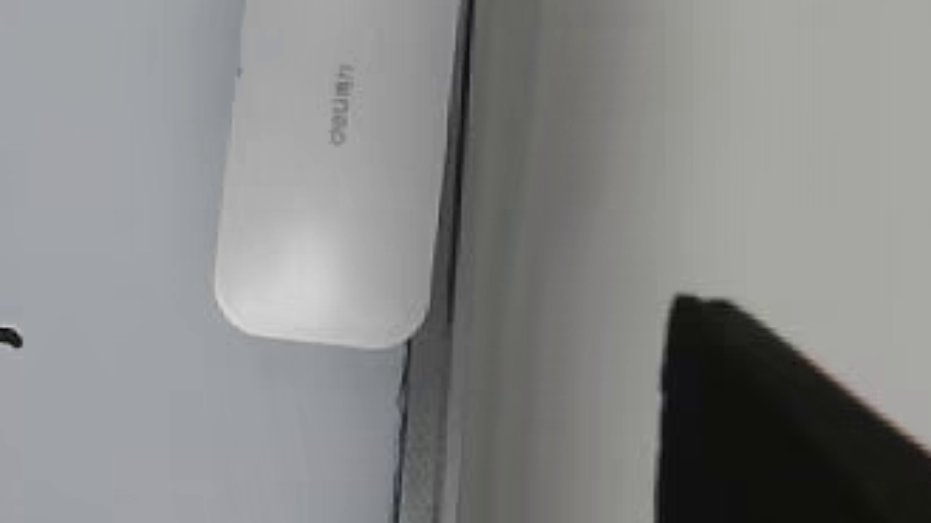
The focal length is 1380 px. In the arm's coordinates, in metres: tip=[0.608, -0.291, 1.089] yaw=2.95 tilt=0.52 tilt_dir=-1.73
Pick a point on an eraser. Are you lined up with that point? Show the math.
Eraser: at (343, 117)
Going straight down, the gripper lands at: (288, 290)
Gap right in the picture ~ 0.018 m
Gap up in the picture ~ 0.051 m
Picture right, in the arm's axes = (cos(yaw), sin(yaw)) = (cos(2.95), sin(2.95)) = (-0.982, 0.190)
Picture up, in the arm's axes = (-sin(yaw), cos(yaw)) = (-0.190, -0.982)
Move = gap right * picture right + gap up * picture up = 0.018 * (-0.982, 0.190) + 0.051 * (-0.190, -0.982) = (-0.027, -0.047) m
Goal = tip + move = (0.608, -0.291) + (-0.027, -0.047) = (0.581, -0.338) m
Distance to move = sqrt((-0.027)**2 + (-0.047)**2) = 0.054 m
Lined up (within 0.02 m)? 0.054 >= 0.02, so no
